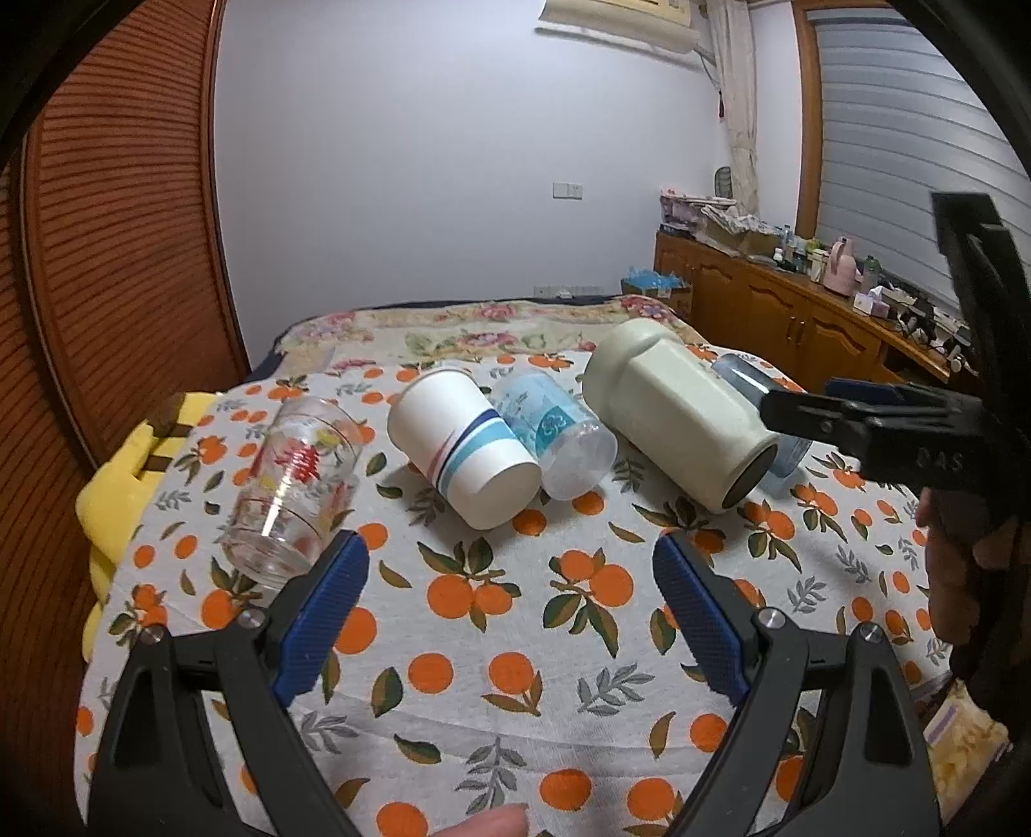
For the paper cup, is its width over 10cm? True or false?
false
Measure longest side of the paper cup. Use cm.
approx. 10.0cm
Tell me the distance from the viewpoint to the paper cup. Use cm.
approx. 22.1cm
